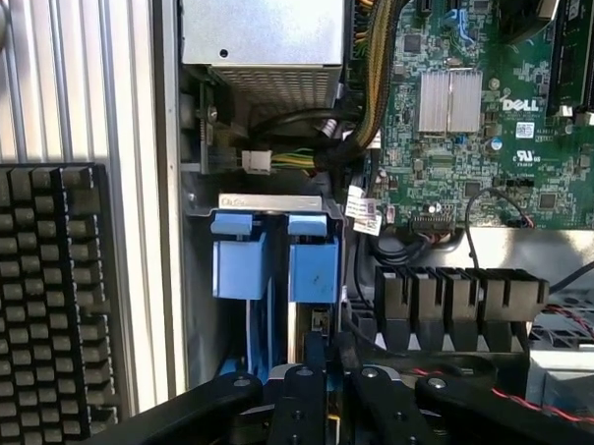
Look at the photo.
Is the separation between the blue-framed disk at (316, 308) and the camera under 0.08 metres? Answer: no
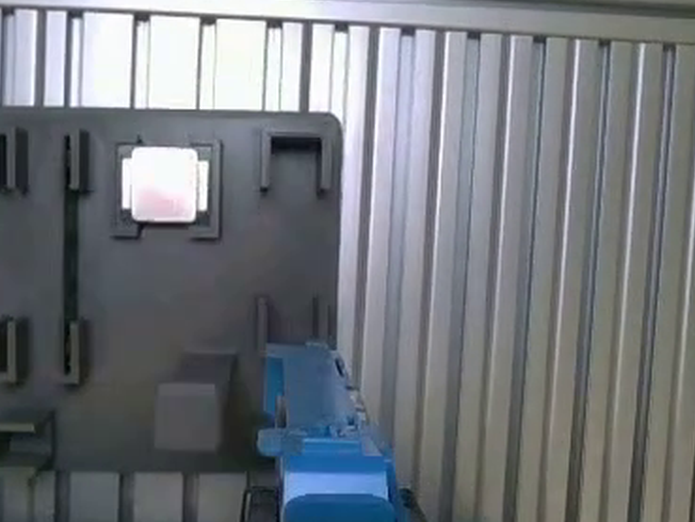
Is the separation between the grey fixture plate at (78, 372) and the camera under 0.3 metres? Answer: no
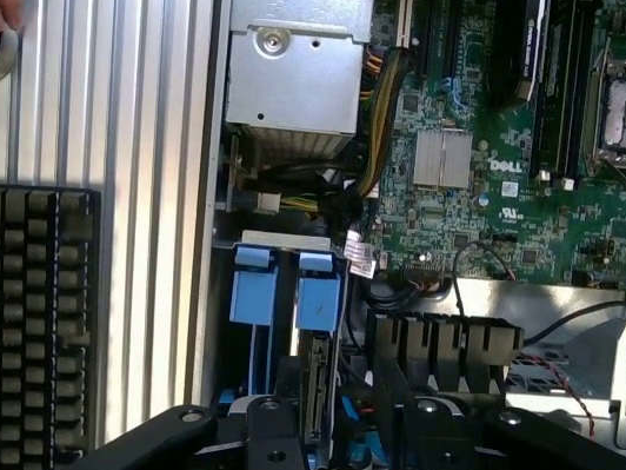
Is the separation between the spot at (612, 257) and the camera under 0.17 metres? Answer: no
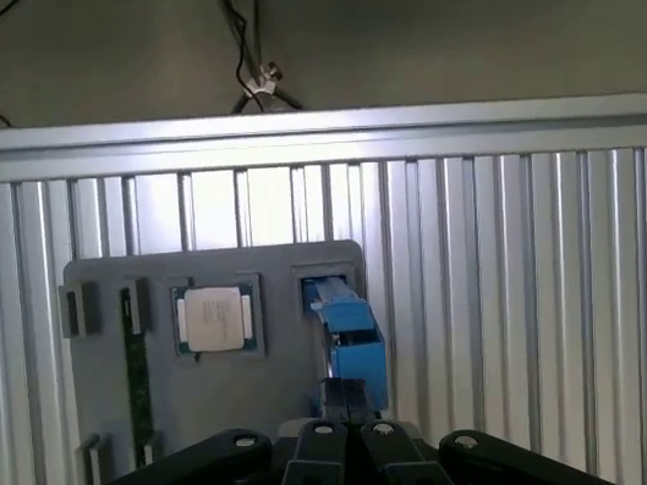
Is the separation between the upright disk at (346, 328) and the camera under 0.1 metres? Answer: no
